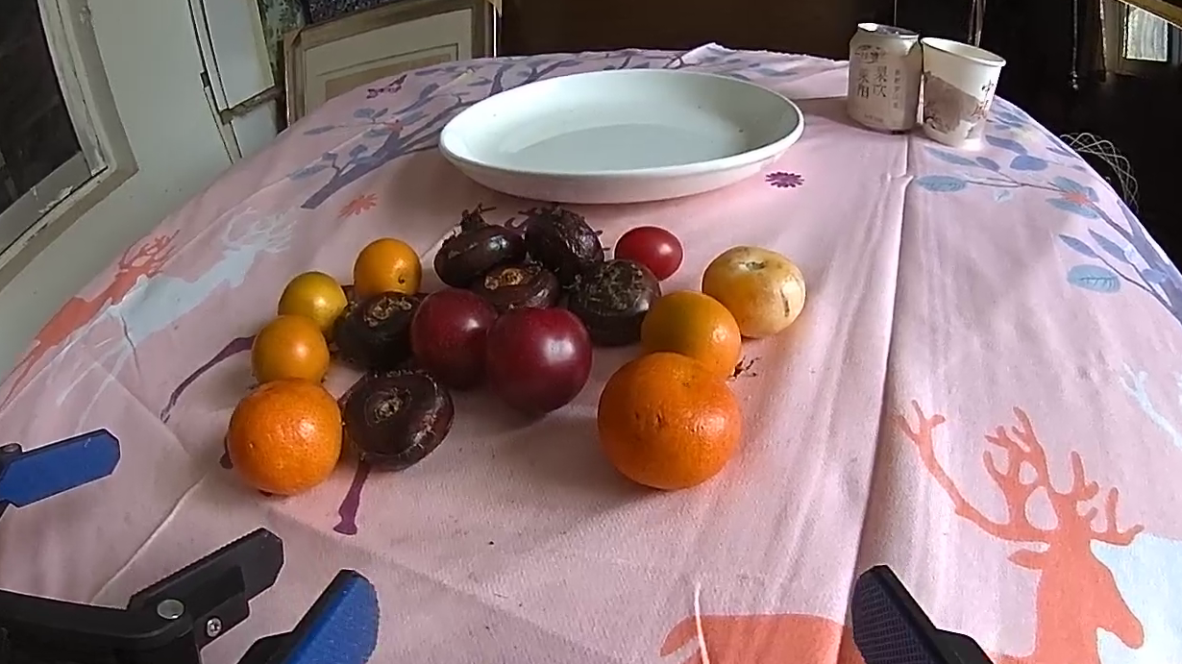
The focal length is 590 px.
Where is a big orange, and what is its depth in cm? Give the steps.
Position in the image: (670, 423)
Edge pixels: (597, 420), (741, 420)
Size in the image = 741 − 597 = 144 px
Real size ≈ 4.5 cm
Distance = focal length × real size ÷ size in the image = 590 × 4.5 ÷ 144 = 18.4 cm
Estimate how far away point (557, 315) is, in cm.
21.5
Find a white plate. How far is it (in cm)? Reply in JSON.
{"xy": [616, 136], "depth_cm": 42.4}
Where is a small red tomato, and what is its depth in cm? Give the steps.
Position in the image: (649, 245)
Edge pixels: (624, 235), (679, 263)
Size in the image = √((679 − 624)² + (263 − 235)²) = 62 px
Real size ≈ 2.9 cm
Distance = focal length × real size ÷ size in the image = 590 × 2.9 ÷ 62 = 27.6 cm
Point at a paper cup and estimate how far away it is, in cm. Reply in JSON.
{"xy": [958, 71], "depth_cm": 35.2}
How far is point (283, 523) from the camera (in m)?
0.194
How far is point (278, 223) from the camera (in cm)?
39.4
